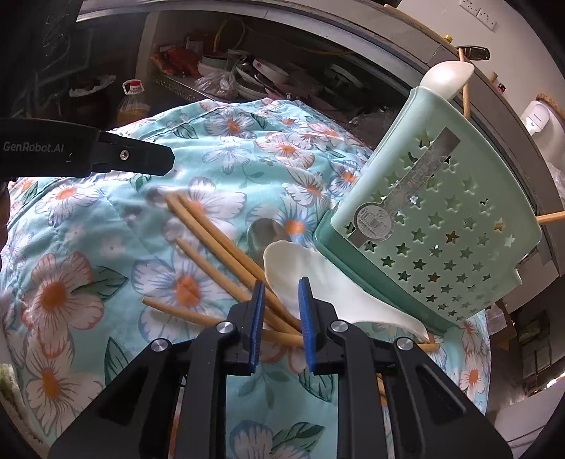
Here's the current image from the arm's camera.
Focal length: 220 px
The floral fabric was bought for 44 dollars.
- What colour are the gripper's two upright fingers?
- The two upright fingers are dark blue.
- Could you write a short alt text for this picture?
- A robot gripper faces a star-patterned utensil holder, with a white spoon and wooden sticks lying on floral fabric.
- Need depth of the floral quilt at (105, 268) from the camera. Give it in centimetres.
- 9.9 cm
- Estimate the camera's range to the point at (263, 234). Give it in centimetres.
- 15.6 cm
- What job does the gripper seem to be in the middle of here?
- It seems to be sorting utensils, either putting them into the holder or taking them out.
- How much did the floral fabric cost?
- The floral fabric cost 44 dollars.
